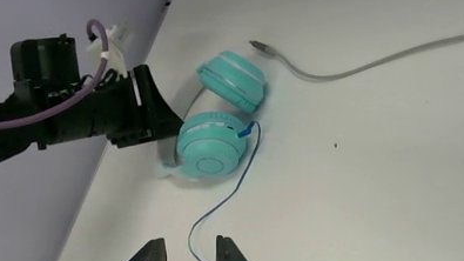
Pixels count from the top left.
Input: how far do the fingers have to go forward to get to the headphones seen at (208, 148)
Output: The headphones seen at (208, 148) lies ahead of the gripper tips, along the gripper axis, by 31.3 centimeters.
